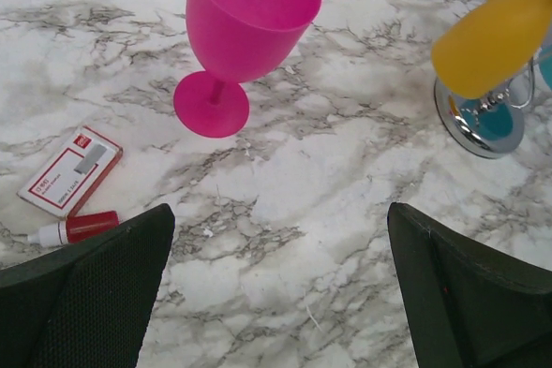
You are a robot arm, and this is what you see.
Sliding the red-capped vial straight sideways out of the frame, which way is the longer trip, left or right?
right
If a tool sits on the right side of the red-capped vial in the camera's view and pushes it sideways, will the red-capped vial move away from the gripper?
yes
